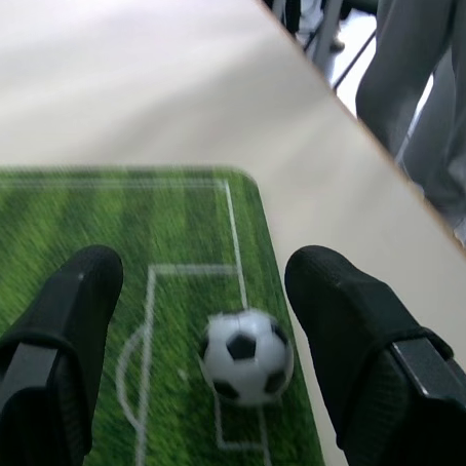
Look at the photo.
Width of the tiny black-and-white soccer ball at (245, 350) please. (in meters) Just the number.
0.024
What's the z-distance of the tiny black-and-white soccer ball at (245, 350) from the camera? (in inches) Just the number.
3.9
